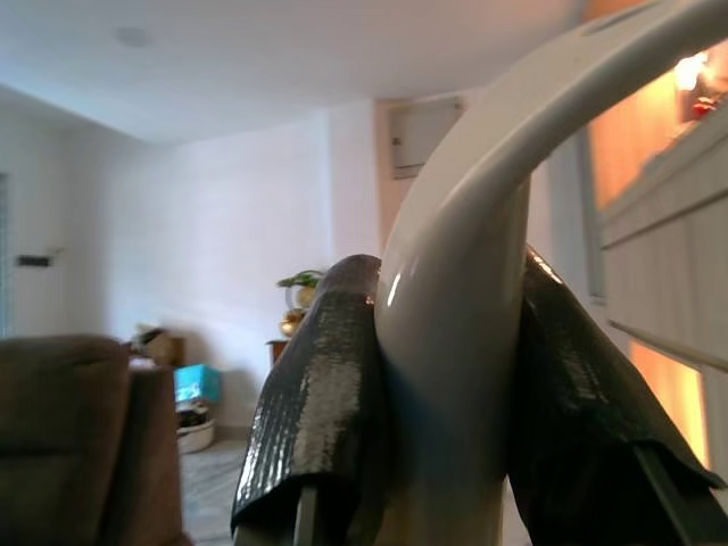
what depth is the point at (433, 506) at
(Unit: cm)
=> 7.1
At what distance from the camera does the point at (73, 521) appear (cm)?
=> 81.1
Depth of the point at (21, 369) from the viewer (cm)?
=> 86.0
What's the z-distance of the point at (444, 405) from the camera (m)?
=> 0.064
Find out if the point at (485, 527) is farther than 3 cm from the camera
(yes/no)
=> yes
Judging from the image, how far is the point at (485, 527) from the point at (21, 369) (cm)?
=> 104.6
